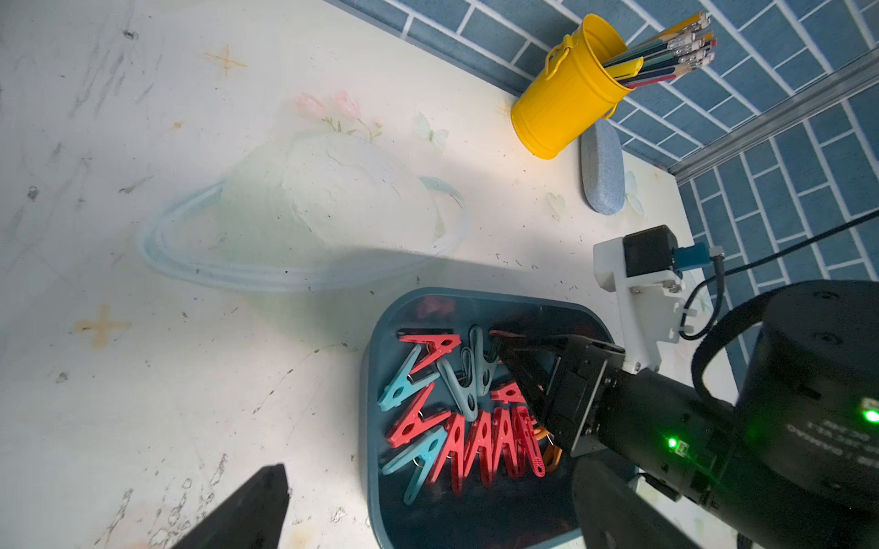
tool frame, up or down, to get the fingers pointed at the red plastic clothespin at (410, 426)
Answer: down
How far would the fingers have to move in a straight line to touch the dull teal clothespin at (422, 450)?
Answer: 15.6 centimetres
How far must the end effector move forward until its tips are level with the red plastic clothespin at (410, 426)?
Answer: 10.9 centimetres
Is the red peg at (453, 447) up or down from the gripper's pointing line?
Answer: down
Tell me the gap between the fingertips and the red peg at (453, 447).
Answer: 17.0 centimetres
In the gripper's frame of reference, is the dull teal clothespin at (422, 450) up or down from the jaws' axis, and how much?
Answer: down by 12.2 centimetres
